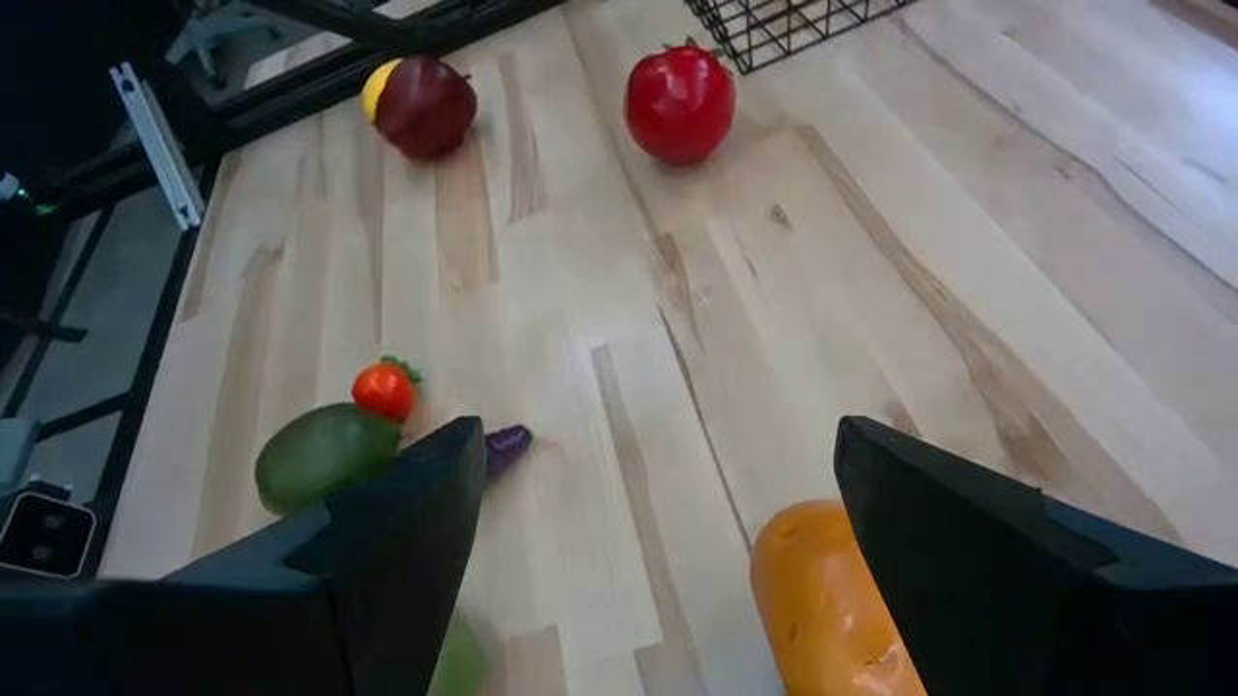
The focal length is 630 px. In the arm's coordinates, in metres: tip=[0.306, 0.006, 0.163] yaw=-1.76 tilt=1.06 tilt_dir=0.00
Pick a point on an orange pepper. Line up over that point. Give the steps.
Orange pepper: at (832, 600)
Going straight down, the gripper lands at: (775, 628)
Gap right in the picture ≈ 0.019 m
Gap up in the picture ≈ 0.005 m
Picture right, in the arm's axes = (cos(yaw), sin(yaw)) = (cos(-1.76), sin(-1.76)) = (-0.188, -0.982)
Picture up, in the arm's axes = (-sin(yaw), cos(yaw)) = (0.982, -0.188)
Move = gap right × picture right + gap up × picture up = 0.019 × (-0.188, -0.982) + 0.005 × (0.982, -0.188) = (0.001, -0.020) m
New position = tip + move = (0.306, 0.006) + (0.001, -0.020) = (0.307, -0.014) m
Distance to move = √(0.001² + (-0.020)²) = 0.02002 m
Lined up to begin with (within 0.02 m)? 0.02002 ≥ 0.02, so no
